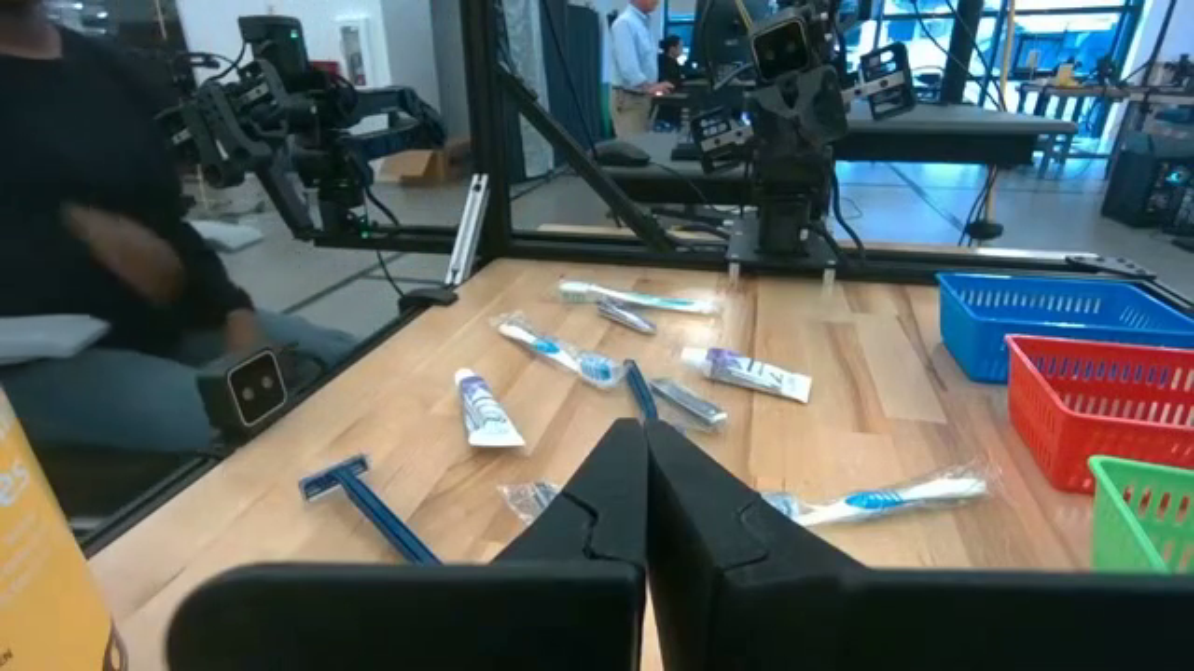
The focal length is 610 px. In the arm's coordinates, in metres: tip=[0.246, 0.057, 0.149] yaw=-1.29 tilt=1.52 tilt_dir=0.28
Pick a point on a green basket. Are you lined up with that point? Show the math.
Green basket: at (1142, 491)
Spot straight below the gripper: below the image
Error right in the image ~ 0.250 m
Error up in the image ~ 0.141 m
Image right, in the arm's axes = (cos(yaw), sin(yaw)) = (cos(-1.29), sin(-1.29)) = (0.277, -0.961)
Image up, in the arm's axes = (-sin(yaw), cos(yaw)) = (0.961, 0.277)
Move = error right * image right + error up * image up = 0.250 * (0.277, -0.961) + 0.141 * (0.961, 0.277) = (0.205, -0.201) m
Goal = tip + move = (0.246, 0.057) + (0.205, -0.201) = (0.451, -0.144) m
Length of the move = sqrt(0.205**2 + (-0.201)**2) = 0.287 m
Lined up (within 0.02 m)? 0.287 >= 0.02, so no
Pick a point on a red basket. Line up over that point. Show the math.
Red basket: at (1101, 394)
Spot straight below the gripper: below the image
Error right in the image ~ 0.333 m
Error up in the image ~ 0.267 m
Image right, in the arm's axes = (cos(yaw), sin(yaw)) = (cos(-1.29), sin(-1.29)) = (0.277, -0.961)
Image up, in the arm's axes = (-sin(yaw), cos(yaw)) = (0.961, 0.277)
Move = error right * image right + error up * image up = 0.333 * (0.277, -0.961) + 0.267 * (0.961, 0.277) = (0.349, -0.246) m
Goal = tip + move = (0.246, 0.057) + (0.349, -0.246) = (0.595, -0.189) m
Length of the move = sqrt(0.349**2 + (-0.246)**2) = 0.427 m
Lined up before moving (within 0.02 m)? 0.427 >= 0.02, so no
